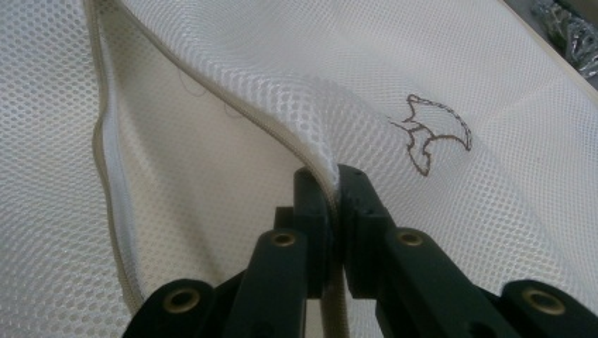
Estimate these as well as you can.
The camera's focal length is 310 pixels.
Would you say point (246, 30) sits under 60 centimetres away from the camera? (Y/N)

Y

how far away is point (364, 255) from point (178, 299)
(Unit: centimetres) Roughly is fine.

4

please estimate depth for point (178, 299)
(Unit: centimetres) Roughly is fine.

6

